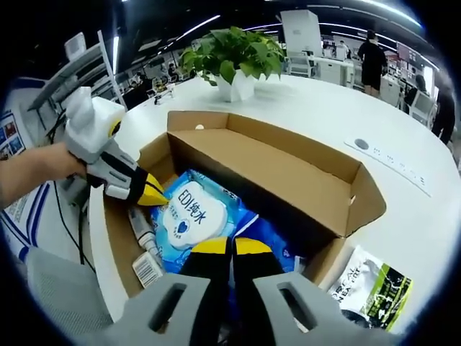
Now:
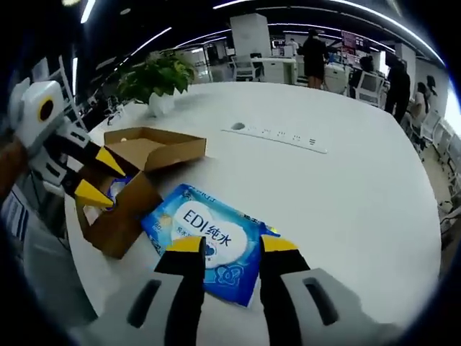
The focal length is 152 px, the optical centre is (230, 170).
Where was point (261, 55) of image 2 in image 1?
[313, 54]
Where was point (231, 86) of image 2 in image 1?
[312, 83]
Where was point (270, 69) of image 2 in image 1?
[327, 70]
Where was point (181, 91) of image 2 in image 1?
[267, 77]
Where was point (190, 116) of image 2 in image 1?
[288, 111]
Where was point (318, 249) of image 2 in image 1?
out of view
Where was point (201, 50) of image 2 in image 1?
hidden
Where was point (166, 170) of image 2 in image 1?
hidden
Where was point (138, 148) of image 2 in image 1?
[246, 150]
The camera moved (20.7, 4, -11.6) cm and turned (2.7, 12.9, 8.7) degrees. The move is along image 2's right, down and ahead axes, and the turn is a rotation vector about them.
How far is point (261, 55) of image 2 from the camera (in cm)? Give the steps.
In image 1: (313, 54)
Lens distortion: too large to triangulate
Depth by eye ≈ 401.9 cm
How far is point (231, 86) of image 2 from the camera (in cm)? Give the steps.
In image 1: (312, 83)
Lens distortion: too large to triangulate
Depth by eye ≈ 83.3 cm
